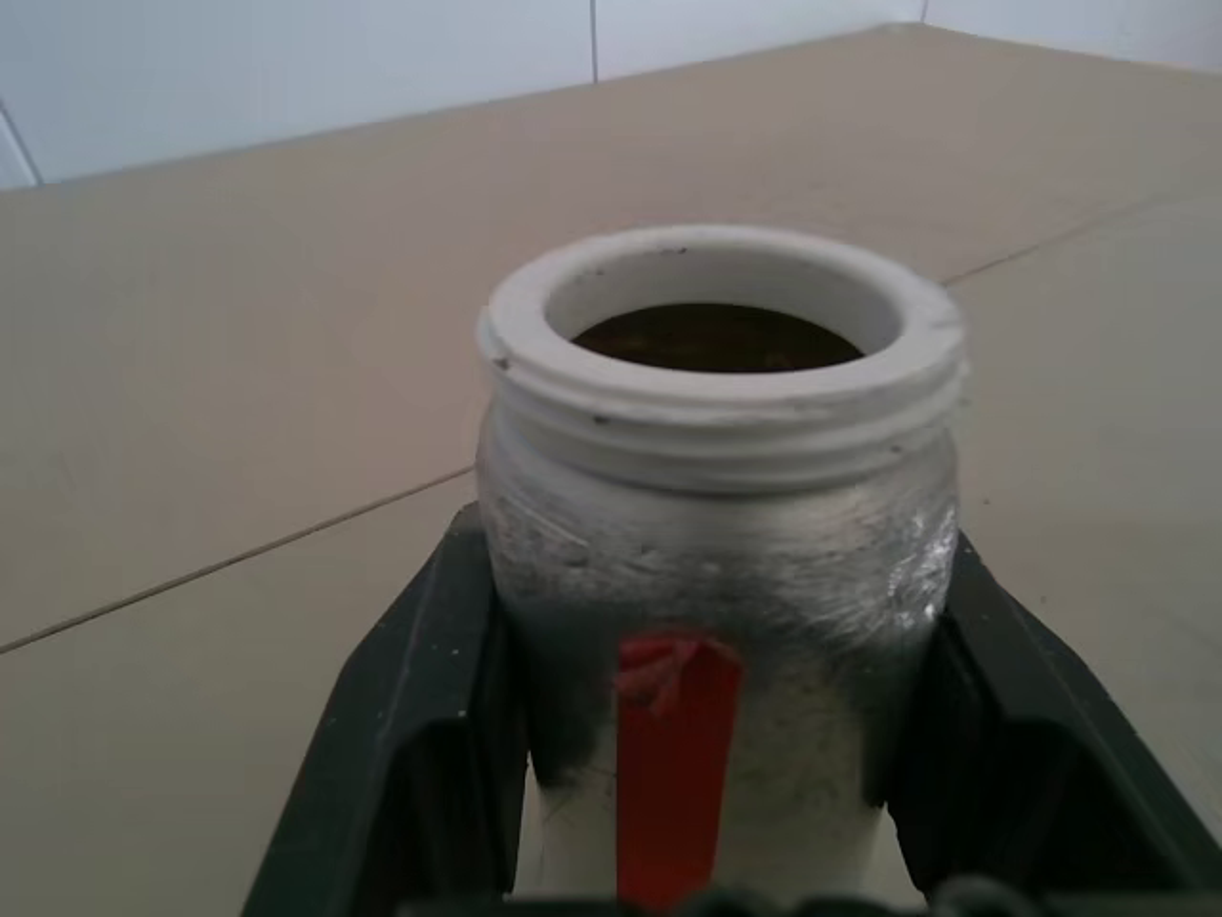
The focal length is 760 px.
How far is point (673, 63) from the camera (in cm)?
59.9
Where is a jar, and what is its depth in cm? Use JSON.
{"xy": [760, 514], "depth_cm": 5.4}
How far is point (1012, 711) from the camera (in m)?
0.06
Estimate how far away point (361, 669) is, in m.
0.06
